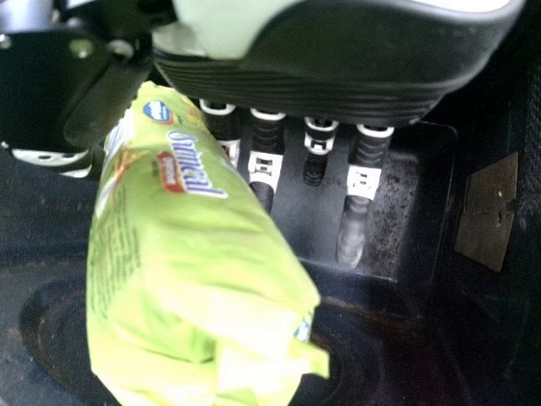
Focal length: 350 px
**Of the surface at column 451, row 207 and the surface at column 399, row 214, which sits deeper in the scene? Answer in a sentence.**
The farther one is the surface at column 399, row 214.

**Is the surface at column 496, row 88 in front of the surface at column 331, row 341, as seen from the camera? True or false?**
true

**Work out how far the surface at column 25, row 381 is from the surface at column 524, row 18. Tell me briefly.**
Estimated: 26.1 cm.

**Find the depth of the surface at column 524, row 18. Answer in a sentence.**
It's about 11.2 cm away.

